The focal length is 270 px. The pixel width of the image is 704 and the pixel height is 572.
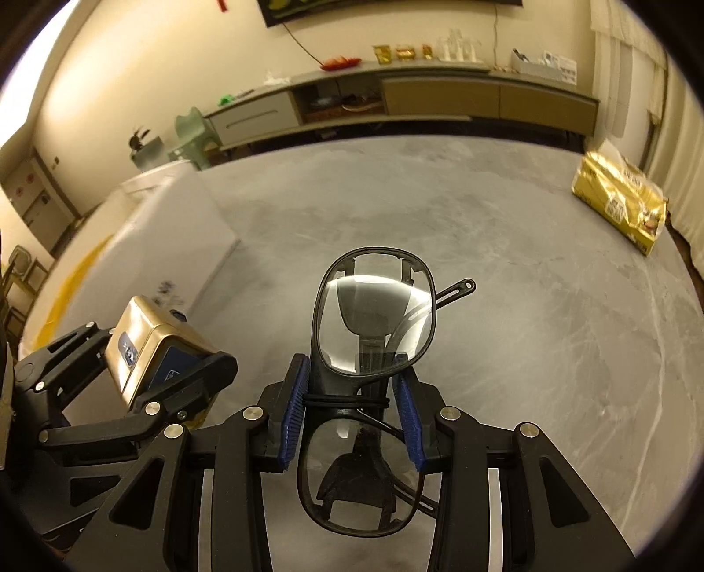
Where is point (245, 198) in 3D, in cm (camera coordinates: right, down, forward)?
(-15.5, -14.0, 37.3)

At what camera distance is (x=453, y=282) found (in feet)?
0.694

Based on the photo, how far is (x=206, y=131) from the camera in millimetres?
1585

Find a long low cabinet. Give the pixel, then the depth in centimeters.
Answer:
(396, 101), 108.2 centimeters

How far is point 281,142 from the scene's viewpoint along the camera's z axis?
1631 mm

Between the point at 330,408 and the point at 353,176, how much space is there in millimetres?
309

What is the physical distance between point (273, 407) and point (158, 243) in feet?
0.700

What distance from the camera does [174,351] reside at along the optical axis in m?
0.095

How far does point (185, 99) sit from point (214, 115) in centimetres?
61.5

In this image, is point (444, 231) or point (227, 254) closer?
point (444, 231)

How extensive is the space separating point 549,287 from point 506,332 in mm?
64

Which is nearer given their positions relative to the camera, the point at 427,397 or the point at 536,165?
the point at 427,397

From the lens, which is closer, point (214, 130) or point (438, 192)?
point (438, 192)

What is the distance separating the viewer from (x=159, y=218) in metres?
0.200

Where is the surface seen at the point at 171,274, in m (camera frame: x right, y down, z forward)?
(-0.174, -0.017, 0.227)

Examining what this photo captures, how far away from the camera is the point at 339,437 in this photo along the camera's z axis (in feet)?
0.311

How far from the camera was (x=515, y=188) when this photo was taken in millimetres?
262

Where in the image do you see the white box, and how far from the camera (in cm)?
(145, 247), 19.2 cm

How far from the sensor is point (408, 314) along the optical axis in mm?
109

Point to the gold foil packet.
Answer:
[621, 203]
